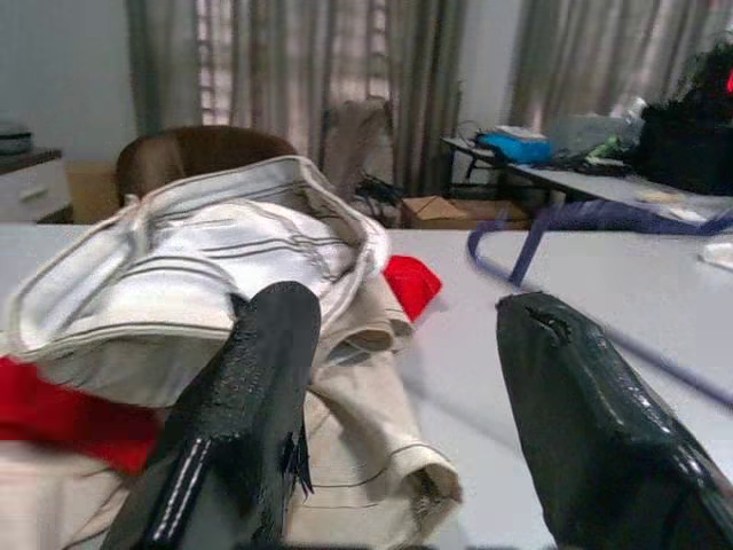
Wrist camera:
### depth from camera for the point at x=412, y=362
40.1 centimetres

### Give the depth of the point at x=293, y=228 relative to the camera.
30.4 centimetres

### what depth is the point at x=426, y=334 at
44.7 centimetres

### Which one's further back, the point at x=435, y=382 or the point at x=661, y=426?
The point at x=435, y=382

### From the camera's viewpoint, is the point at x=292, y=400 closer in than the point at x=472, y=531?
Yes

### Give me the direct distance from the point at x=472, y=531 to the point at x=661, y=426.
22.1 centimetres

